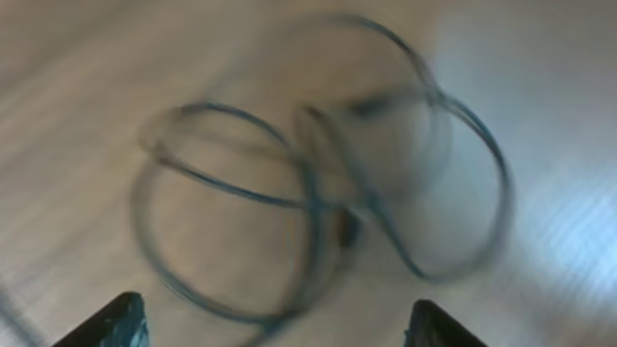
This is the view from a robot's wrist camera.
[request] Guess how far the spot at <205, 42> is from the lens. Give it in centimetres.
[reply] I'd say 35.6cm.
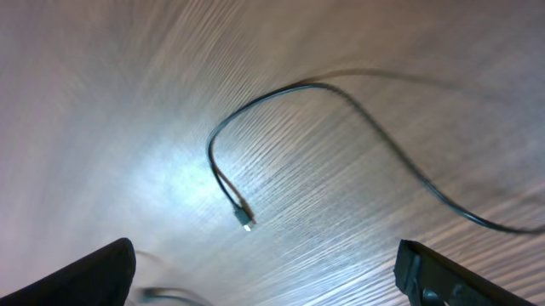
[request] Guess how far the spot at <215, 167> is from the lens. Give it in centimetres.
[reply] I'd say 24.9cm.
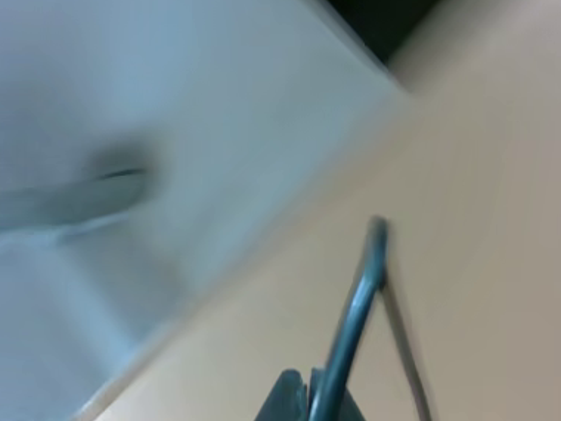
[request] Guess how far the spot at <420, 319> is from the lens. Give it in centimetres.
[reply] I'd say 52.5cm.
